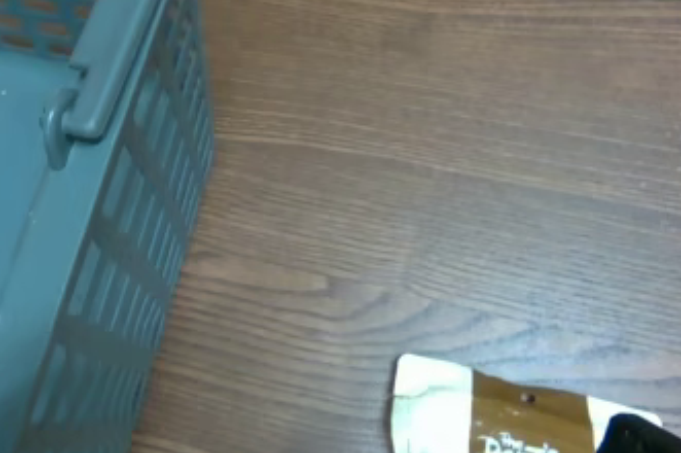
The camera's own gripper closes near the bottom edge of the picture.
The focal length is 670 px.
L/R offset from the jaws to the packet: 13 cm to the right
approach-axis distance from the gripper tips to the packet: 21 cm
